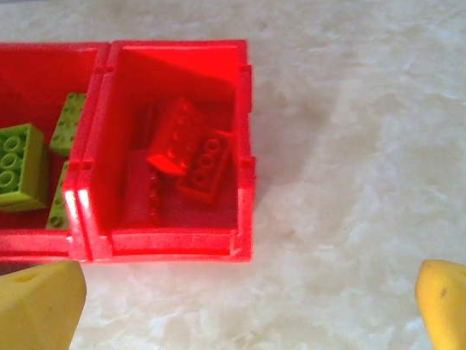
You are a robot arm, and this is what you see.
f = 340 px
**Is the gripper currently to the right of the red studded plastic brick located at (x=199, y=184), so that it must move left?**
Yes.

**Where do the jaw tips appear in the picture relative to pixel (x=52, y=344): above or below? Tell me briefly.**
The jaw tips appear above pixel (x=52, y=344) in the picture.

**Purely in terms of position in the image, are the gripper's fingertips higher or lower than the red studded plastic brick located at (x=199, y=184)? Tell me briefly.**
The gripper's fingertips are lower in the image.

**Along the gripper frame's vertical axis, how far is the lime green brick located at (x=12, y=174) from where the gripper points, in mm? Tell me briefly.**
It's 61 millimeters down.

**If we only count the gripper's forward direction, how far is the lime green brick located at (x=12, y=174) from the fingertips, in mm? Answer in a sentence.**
The forward distance from the fingertips along the approach axis to the lime green brick located at (x=12, y=174) is 165 millimeters.

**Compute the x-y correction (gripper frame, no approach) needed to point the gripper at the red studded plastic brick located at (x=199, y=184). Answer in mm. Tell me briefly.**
The gripper should go 43 millimeters left and 80 millimeters down.

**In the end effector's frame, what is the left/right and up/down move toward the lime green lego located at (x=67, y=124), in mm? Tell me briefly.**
Go 172 millimeters left and 44 millimeters down.

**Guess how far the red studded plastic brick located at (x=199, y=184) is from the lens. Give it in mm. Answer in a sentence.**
Looking through the camera, the red studded plastic brick located at (x=199, y=184) is about 290 millimeters away.

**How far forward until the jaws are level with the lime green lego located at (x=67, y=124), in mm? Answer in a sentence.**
Ignoring sideways offset, the lime green lego located at (x=67, y=124) is ahead of the fingertips along the gripper's axis by 228 millimeters.

